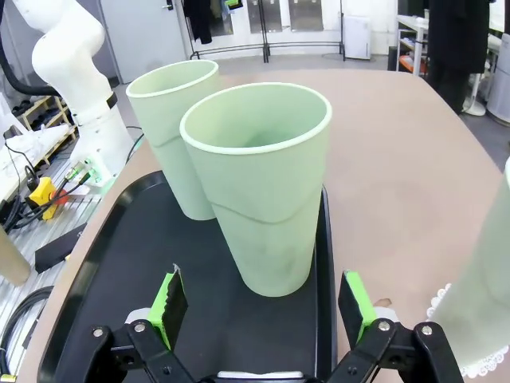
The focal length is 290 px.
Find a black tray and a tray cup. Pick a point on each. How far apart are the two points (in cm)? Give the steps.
Black tray: at (234, 330), depth ≈ 22.2 cm
Tray cup: at (256, 137), depth ≈ 21.3 cm
Offset in the image plane ≈ 15.5 cm
Depth offset = 22.2 − 21.3 = 0.9 cm
Total distance = √(offset in the image plane² + depth offset²) = √(15.5² + 0.9²) = 15.5 cm
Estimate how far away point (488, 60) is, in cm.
192.1
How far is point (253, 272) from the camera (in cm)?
21.6
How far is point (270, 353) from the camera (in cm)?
20.4
